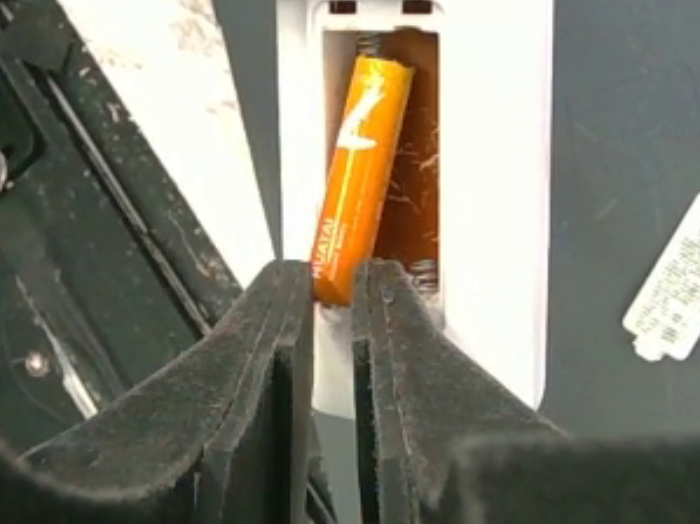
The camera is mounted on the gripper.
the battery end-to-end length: 40 mm
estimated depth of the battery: 149 mm
